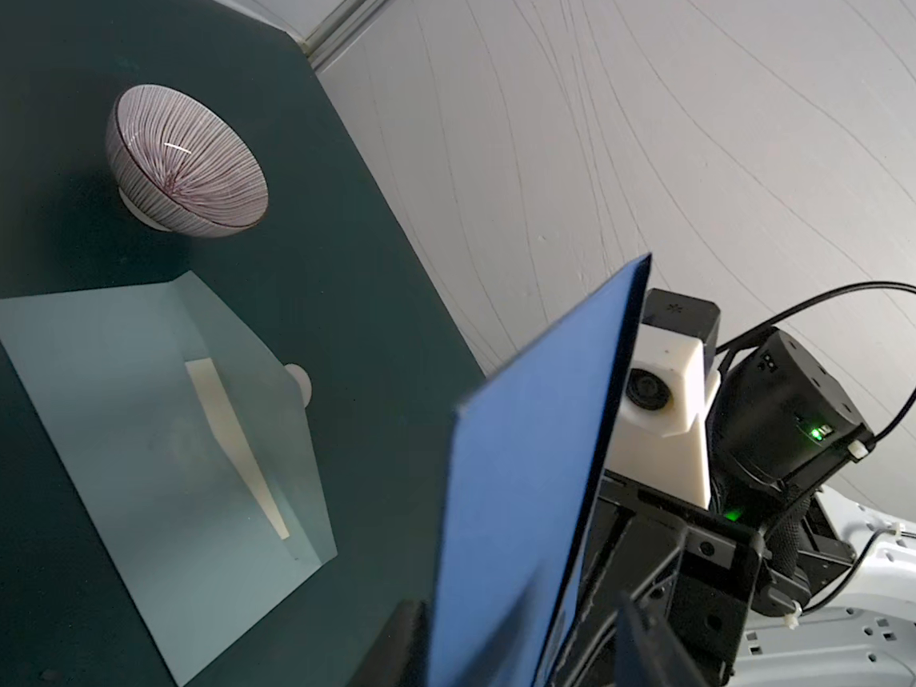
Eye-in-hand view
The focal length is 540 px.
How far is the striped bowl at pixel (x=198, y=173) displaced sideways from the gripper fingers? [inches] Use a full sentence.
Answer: The left-right offset of the striped bowl at pixel (x=198, y=173) with respect to the end effector is 9.8 in left.
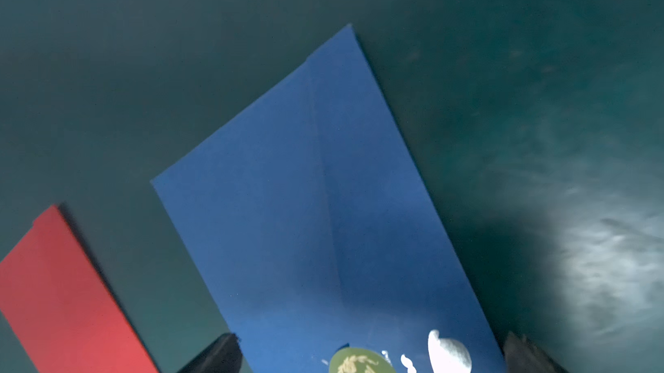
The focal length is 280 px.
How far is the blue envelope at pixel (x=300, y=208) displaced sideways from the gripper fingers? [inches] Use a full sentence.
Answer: The left-right offset of the blue envelope at pixel (x=300, y=208) with respect to the end effector is 1.1 in left.
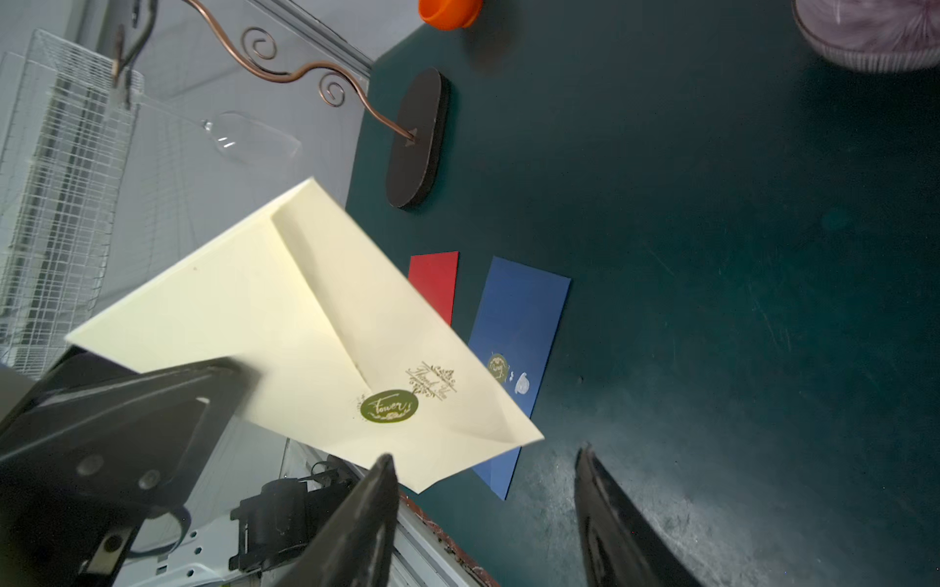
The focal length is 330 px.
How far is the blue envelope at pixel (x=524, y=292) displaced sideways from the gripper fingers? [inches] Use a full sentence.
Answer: The left-right offset of the blue envelope at pixel (x=524, y=292) with respect to the end effector is 1.9 in right.
